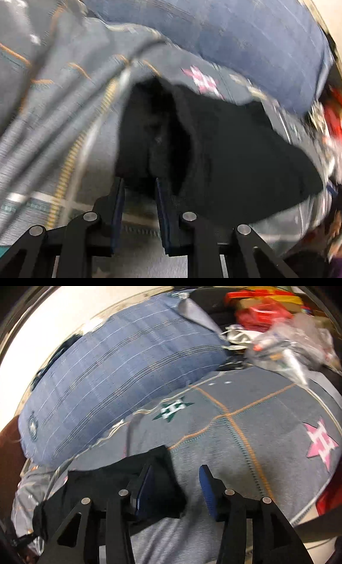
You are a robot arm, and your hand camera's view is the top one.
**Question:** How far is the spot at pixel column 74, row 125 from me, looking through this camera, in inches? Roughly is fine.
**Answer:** 5

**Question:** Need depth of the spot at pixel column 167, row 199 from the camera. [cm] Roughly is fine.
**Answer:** 10

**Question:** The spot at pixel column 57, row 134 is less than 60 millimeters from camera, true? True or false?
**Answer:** False

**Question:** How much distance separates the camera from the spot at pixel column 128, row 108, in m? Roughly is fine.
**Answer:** 0.19

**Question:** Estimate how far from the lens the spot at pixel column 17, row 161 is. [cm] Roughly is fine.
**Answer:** 9

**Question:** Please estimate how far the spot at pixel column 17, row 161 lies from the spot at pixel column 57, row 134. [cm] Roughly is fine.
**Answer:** 4

